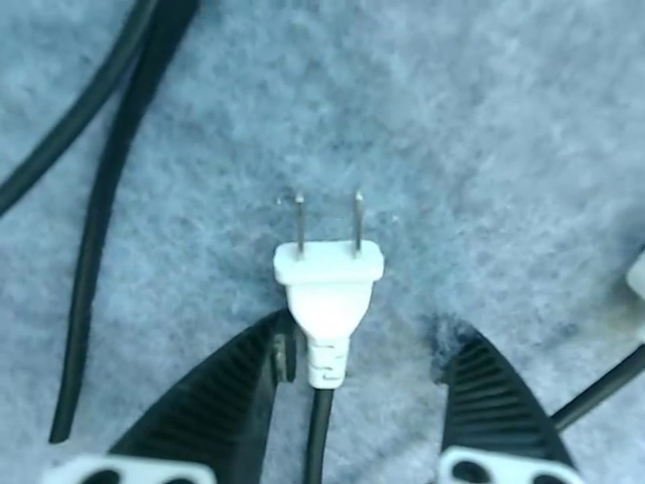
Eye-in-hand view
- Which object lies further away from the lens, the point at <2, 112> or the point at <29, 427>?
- The point at <29, 427>.
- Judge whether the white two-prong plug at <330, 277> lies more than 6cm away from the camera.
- Yes.
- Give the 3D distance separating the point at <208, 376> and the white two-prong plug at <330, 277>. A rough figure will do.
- 3cm.
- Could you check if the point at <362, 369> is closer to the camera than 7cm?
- No.
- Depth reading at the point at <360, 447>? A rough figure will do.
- 13cm.
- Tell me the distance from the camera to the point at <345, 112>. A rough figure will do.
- 10cm.
